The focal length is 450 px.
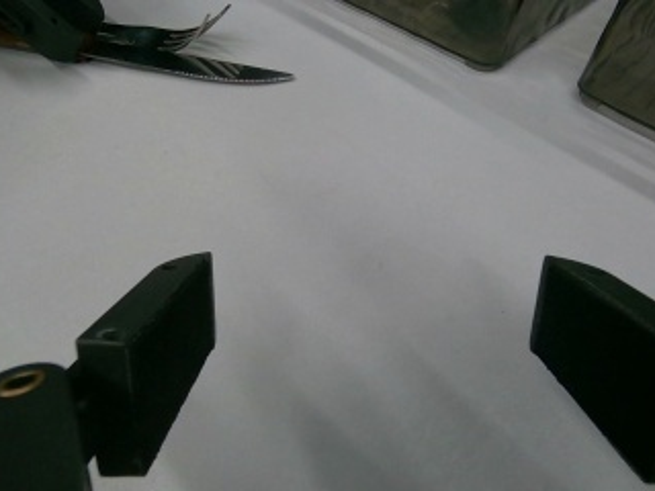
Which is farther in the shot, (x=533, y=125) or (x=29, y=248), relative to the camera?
(x=533, y=125)

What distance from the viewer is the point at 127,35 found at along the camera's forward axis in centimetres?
23.0

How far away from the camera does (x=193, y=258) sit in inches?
3.53

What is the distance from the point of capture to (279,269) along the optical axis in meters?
0.150

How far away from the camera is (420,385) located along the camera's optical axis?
12.6cm

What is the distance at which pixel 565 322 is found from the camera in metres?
0.087

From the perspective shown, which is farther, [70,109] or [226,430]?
[70,109]

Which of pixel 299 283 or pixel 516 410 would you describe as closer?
pixel 516 410

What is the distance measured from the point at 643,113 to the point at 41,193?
241mm

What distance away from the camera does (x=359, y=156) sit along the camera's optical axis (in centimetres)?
17.8

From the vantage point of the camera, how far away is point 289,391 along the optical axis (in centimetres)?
12.6

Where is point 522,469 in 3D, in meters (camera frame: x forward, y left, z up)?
(0.112, -0.050, -0.057)

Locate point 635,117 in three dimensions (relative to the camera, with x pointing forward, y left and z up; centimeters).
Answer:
(17.9, -12.5, 5.2)

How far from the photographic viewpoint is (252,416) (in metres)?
0.123

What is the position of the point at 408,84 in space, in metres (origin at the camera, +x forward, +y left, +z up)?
(0.204, -0.037, 0.074)

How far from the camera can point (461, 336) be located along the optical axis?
134mm

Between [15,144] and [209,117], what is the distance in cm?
8.5

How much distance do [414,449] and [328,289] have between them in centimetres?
5.3

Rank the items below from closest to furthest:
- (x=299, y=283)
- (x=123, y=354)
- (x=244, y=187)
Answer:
(x=123, y=354) → (x=299, y=283) → (x=244, y=187)

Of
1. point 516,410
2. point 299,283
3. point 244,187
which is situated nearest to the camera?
point 516,410

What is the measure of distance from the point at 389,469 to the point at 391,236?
2.92 inches

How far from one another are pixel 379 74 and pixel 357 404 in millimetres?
152

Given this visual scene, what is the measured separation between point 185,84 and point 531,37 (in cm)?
16.7
